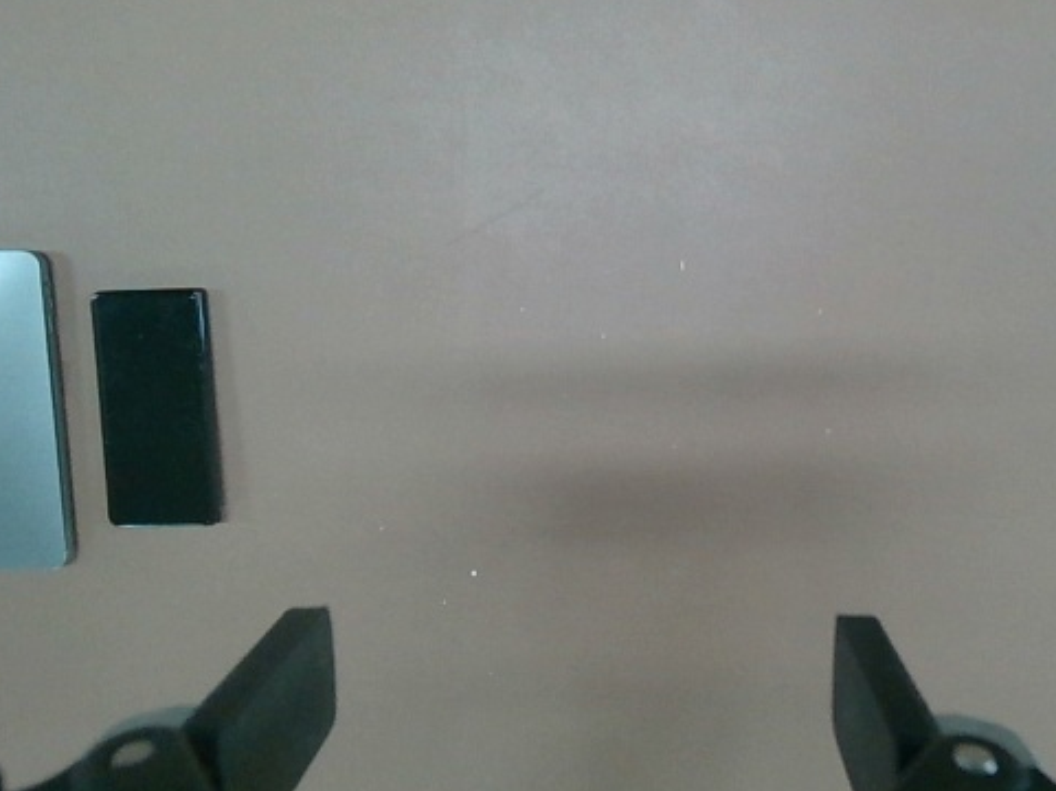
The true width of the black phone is 0.074 m.
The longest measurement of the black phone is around 0.155 m.
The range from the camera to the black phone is 0.548 m.
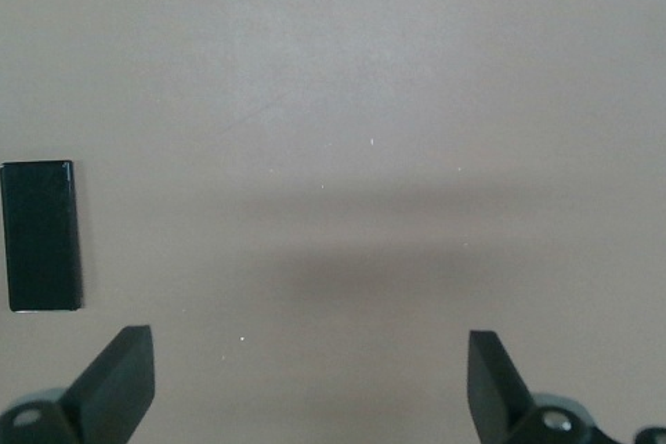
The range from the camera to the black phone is 0.547 m.
